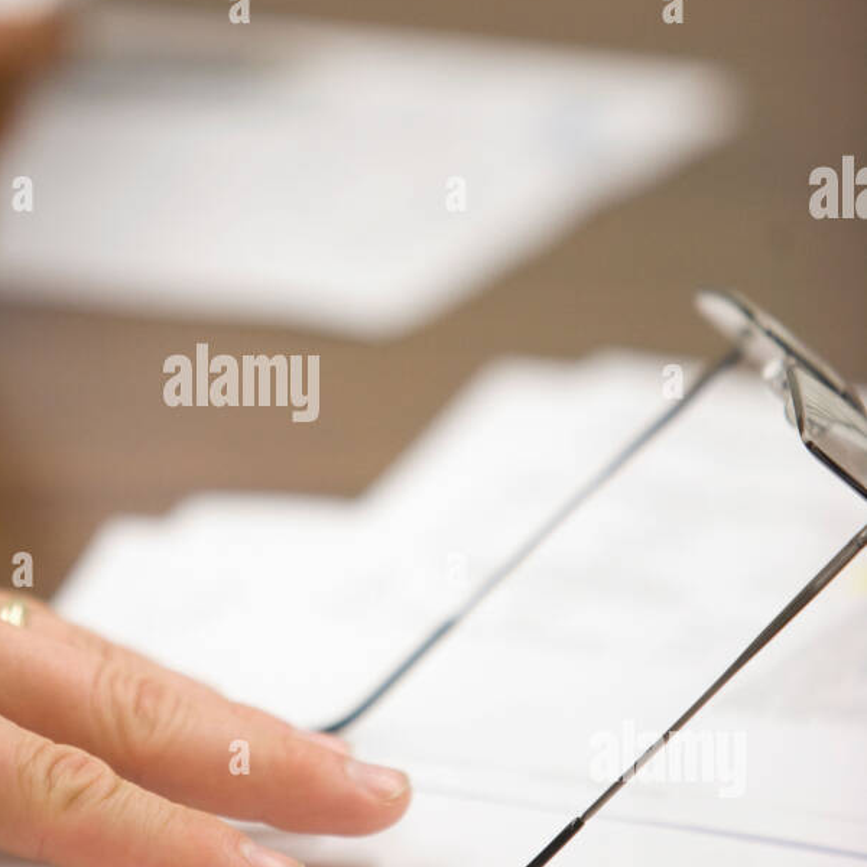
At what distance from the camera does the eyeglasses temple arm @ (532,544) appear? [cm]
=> 56.3
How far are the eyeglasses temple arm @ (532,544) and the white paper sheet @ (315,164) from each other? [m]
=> 0.381
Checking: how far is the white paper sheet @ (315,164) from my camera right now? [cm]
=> 92.8
